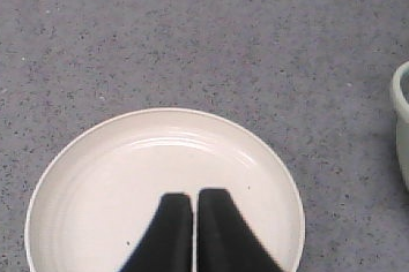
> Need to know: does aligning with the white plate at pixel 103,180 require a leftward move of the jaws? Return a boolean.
true
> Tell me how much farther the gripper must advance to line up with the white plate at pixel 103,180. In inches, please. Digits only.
11.1
